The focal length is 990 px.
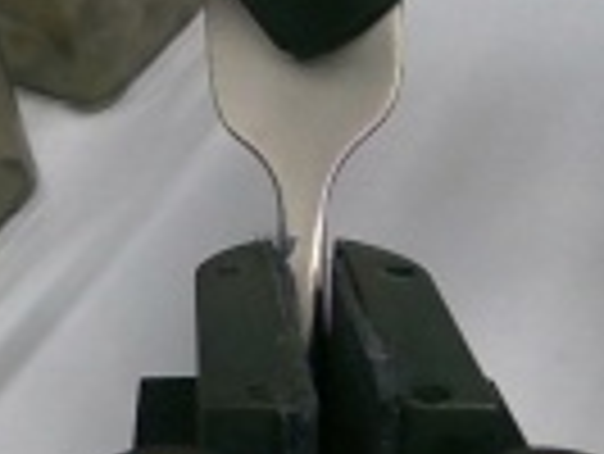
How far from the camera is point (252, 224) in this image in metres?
0.25

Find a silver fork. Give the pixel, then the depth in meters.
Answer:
(302, 129), 0.108 meters

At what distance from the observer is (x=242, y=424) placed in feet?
0.25

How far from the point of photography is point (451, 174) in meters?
0.26

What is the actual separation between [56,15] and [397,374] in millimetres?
195

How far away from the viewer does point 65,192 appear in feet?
0.83

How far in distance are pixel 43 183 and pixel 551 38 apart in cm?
15.1

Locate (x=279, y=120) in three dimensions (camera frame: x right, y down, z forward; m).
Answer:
(-0.003, -0.011, 0.107)

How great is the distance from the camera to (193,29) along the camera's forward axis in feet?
0.98

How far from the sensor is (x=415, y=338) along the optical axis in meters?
0.09

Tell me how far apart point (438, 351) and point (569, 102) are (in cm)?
20.4

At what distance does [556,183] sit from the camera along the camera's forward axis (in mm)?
254

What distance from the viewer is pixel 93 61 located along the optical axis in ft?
0.86

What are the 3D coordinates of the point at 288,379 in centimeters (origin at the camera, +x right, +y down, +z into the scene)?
(-0.1, 1.3, 8.1)

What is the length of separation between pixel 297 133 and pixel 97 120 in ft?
0.58
